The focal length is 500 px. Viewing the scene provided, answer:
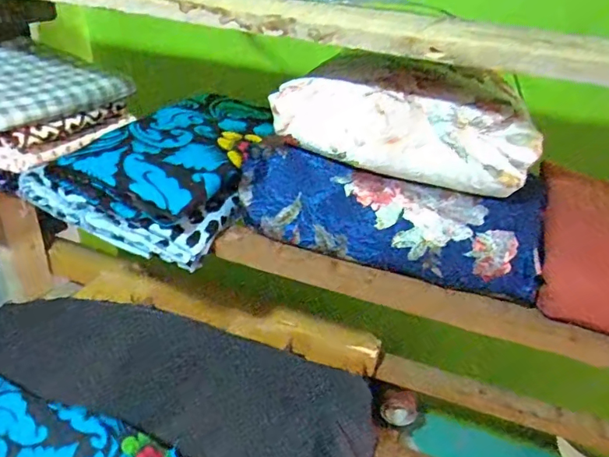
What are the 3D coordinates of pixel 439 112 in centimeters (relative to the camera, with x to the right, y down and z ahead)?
(11.5, -9.8, 42.1)

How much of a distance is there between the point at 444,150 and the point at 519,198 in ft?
0.282

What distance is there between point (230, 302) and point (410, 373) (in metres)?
0.277

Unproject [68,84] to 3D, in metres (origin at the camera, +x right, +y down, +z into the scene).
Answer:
(-0.273, -0.166, 0.571)

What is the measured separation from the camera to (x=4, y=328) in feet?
2.215

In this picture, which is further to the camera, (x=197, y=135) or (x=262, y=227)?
(x=197, y=135)

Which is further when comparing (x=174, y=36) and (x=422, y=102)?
(x=174, y=36)

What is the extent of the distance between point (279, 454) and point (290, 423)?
0.109 feet

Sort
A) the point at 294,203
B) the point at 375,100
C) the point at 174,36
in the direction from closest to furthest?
the point at 375,100
the point at 294,203
the point at 174,36

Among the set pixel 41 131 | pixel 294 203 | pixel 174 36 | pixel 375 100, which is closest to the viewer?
pixel 375 100

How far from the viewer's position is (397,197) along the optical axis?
452mm

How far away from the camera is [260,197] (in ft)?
1.571

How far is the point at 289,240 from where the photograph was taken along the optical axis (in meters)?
0.489

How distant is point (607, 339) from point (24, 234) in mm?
741

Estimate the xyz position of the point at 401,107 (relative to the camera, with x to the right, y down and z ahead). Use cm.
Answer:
(8.3, -10.4, 42.6)

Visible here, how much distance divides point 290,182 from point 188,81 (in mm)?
469

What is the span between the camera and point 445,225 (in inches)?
17.33

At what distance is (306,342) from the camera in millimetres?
688

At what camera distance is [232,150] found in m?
0.548

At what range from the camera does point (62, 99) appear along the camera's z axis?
21.62 inches

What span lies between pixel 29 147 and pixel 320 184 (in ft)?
1.017

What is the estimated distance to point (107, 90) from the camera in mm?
599

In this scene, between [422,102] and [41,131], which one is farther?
[41,131]
